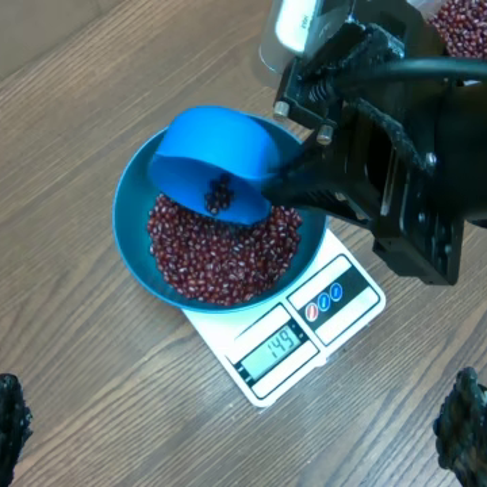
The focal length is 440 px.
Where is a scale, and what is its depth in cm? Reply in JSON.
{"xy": [273, 340], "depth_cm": 38.8}
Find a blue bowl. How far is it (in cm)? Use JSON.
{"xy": [138, 194], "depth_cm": 37.1}
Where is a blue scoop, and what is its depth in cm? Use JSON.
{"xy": [217, 142], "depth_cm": 26.0}
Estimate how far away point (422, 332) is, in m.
0.399
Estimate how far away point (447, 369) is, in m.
0.387
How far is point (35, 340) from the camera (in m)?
0.420
